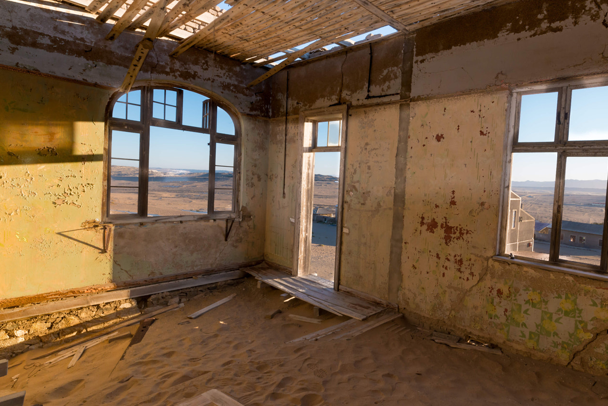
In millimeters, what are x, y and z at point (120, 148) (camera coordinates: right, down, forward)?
(-2488, -771, 5440)

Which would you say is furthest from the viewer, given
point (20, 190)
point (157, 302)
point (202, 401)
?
point (157, 302)

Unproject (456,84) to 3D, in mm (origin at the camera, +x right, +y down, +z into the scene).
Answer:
(1831, -1407, 3960)

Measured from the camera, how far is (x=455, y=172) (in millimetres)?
3968

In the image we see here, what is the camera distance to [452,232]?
403 centimetres

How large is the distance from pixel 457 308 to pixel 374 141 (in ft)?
8.03

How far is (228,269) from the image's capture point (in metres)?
6.52

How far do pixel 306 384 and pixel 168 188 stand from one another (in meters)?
6.12

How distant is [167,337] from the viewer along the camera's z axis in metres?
4.64

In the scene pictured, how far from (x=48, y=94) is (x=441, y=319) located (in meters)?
5.54

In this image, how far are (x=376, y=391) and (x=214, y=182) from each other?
434 cm

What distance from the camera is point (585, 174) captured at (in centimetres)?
311

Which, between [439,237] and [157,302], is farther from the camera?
[157,302]

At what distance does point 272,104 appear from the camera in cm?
671

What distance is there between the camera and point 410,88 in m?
4.45

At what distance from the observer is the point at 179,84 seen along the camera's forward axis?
575 centimetres

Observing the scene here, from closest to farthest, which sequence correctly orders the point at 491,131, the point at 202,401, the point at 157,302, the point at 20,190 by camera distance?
1. the point at 202,401
2. the point at 491,131
3. the point at 20,190
4. the point at 157,302

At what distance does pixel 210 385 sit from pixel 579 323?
137 inches

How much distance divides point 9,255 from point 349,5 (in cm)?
495

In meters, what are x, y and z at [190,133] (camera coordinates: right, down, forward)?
(-1.73, -1.11, 6.02)

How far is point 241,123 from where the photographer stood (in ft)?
21.3

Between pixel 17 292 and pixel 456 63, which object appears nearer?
pixel 456 63

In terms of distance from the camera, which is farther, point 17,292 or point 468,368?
point 17,292
